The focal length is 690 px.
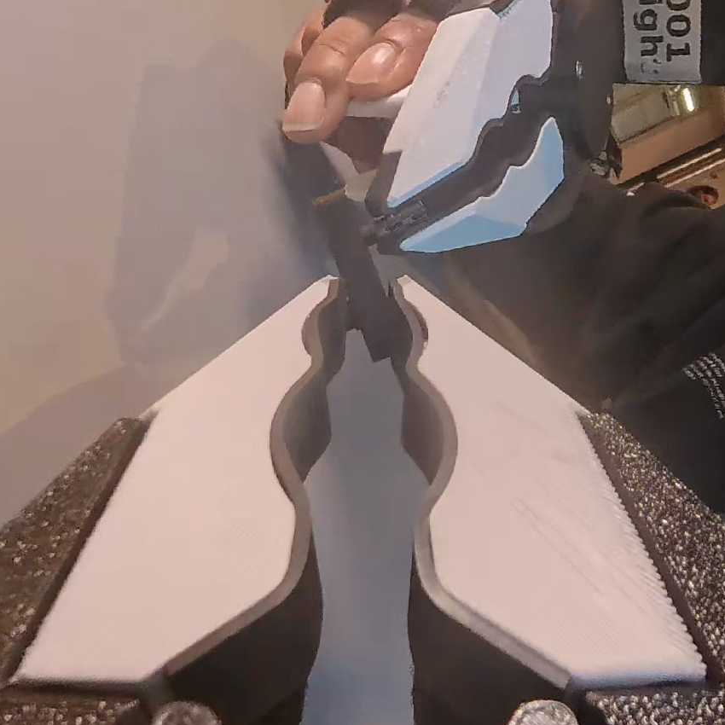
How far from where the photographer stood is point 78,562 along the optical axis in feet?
0.25

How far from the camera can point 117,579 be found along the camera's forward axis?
0.242 feet

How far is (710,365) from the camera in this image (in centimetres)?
30.8

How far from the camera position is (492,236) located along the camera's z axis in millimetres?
188

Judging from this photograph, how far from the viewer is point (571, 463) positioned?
3.46 inches

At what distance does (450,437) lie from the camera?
9.3cm

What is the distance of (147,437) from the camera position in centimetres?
9.3
